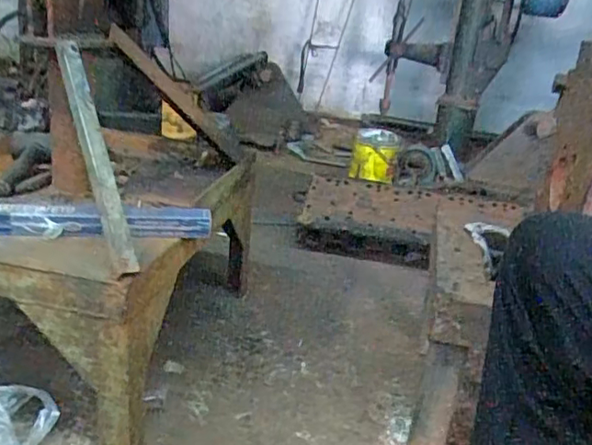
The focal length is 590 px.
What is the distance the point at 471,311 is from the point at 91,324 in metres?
0.53

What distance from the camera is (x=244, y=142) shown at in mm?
2487

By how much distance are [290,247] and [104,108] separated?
115.6 centimetres

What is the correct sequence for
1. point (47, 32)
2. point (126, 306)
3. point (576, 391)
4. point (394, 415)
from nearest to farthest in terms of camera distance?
1. point (576, 391)
2. point (126, 306)
3. point (47, 32)
4. point (394, 415)

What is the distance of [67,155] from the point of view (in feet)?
3.29

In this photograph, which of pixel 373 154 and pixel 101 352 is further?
pixel 373 154

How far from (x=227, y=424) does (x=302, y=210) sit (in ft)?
2.66

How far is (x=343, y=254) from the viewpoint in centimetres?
163.0

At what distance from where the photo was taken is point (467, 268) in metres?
0.95

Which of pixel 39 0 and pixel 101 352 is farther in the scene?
pixel 39 0

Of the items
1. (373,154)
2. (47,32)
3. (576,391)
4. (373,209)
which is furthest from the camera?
(373,154)

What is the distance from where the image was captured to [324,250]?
164.4 centimetres

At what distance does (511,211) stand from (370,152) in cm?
67.9

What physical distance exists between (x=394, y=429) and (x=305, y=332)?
0.33 meters

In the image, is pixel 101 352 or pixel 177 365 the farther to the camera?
pixel 177 365

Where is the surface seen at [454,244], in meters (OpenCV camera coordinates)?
(0.276, 0.038, 1.031)

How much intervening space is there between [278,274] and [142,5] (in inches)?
64.61

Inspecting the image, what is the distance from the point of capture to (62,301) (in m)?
0.80

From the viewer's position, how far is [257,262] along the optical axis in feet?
5.14

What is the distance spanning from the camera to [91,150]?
834mm

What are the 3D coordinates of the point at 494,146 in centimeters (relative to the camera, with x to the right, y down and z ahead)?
(81.9, -31.3, 244.5)

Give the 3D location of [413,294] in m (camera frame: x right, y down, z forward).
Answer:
(0.304, 0.187, 1.536)

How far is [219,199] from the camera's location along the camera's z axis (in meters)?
1.17
